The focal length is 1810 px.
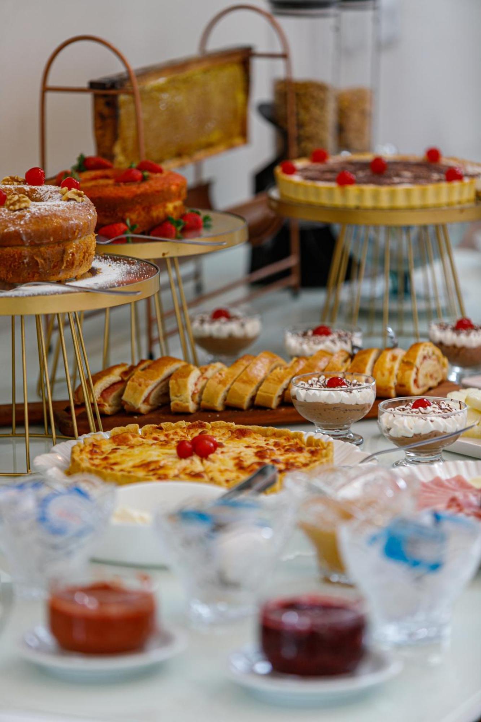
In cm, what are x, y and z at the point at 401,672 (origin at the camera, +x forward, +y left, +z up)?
(250, -22, -43)

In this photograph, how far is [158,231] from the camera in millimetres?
4716

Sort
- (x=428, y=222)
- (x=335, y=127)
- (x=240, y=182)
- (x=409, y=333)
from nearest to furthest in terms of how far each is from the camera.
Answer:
(x=428, y=222) < (x=409, y=333) < (x=335, y=127) < (x=240, y=182)

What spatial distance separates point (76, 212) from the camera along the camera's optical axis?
3809 millimetres

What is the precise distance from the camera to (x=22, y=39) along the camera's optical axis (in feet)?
21.8

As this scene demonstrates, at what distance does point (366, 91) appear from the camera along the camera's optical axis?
8.06m

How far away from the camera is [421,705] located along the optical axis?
238cm

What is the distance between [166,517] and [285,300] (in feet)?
18.6

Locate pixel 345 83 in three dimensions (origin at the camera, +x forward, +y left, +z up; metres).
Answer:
(7.97, -0.46, 1.22)

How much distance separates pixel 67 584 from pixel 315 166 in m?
4.24

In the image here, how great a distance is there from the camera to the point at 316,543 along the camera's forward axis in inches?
110

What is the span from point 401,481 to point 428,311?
4518 mm

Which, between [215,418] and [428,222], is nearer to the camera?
[215,418]

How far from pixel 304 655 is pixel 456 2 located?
377 inches

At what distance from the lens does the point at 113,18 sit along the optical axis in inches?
301

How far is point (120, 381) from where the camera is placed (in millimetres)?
4644

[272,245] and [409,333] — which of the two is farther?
[272,245]

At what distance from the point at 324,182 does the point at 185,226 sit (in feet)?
3.95

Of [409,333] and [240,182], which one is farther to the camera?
[240,182]

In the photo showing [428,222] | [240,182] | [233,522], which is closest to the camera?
[233,522]

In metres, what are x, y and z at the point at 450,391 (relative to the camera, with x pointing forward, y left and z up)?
(4.78, -0.56, -0.08)

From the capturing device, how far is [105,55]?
7.48m

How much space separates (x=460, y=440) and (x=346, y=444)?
0.47m
